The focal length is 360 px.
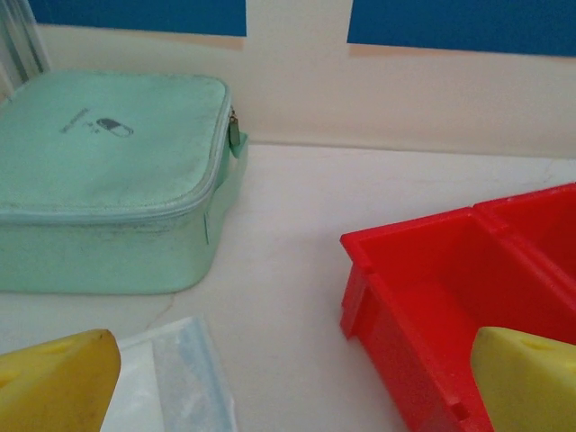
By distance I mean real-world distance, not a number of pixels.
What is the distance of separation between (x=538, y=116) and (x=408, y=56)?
0.214 meters

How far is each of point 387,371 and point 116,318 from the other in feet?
0.683

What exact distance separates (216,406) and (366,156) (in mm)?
356

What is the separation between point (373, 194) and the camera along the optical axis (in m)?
0.415

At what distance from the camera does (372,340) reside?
0.828ft

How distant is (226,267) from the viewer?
0.322 meters

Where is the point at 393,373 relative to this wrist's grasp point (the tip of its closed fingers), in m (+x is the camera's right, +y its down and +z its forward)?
(0.068, 0.068, 0.137)

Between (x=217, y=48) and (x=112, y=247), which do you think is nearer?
(x=112, y=247)

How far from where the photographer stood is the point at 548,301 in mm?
232

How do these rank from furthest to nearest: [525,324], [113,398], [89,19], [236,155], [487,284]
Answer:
[89,19]
[236,155]
[487,284]
[525,324]
[113,398]

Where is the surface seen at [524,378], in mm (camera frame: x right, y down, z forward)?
(50, 34, 74)

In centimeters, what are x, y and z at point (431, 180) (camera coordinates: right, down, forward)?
(17.9, -4.4, 44.3)

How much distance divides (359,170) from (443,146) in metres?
0.163

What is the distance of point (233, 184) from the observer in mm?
361

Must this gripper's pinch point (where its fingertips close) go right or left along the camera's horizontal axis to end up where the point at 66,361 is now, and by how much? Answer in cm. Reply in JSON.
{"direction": "left", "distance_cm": 4.9}

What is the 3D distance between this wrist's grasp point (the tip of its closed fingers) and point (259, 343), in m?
0.187

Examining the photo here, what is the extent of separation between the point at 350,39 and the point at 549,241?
1.020ft

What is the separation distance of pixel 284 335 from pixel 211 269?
0.304 feet

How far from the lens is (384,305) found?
21.5 centimetres

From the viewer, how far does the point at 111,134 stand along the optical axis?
1.064ft

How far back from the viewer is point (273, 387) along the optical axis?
245 millimetres

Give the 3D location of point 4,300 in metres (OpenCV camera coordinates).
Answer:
(-0.230, 0.069, 0.284)

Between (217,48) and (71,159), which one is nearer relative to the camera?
(71,159)

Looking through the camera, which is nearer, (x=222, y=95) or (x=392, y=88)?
(x=222, y=95)

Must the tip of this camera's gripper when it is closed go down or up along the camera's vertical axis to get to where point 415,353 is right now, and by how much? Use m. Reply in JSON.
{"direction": "down", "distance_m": 0.040}

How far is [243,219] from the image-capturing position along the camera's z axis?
0.372 meters

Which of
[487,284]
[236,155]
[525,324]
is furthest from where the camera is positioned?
[236,155]
